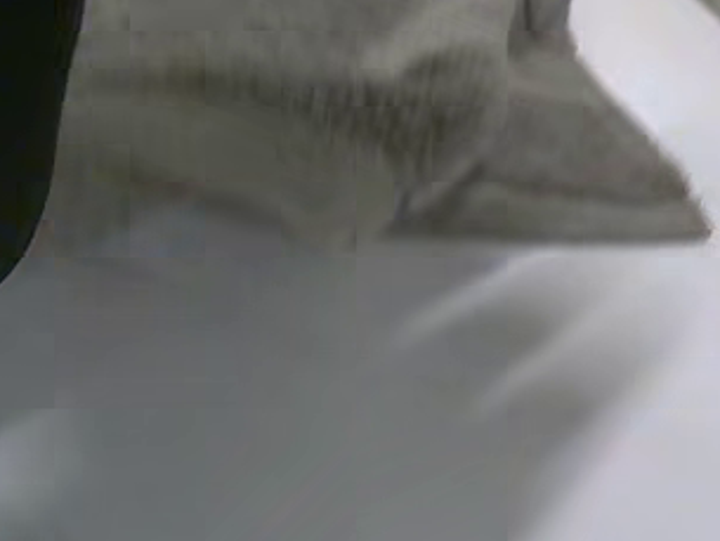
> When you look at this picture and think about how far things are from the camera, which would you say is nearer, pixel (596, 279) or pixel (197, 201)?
Pixel (197, 201).
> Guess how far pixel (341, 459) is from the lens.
About 19.3 centimeters.
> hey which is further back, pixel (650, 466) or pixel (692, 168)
Pixel (692, 168).
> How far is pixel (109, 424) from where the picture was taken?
About 17.4 centimeters.
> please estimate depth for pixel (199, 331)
About 19.7 centimeters.
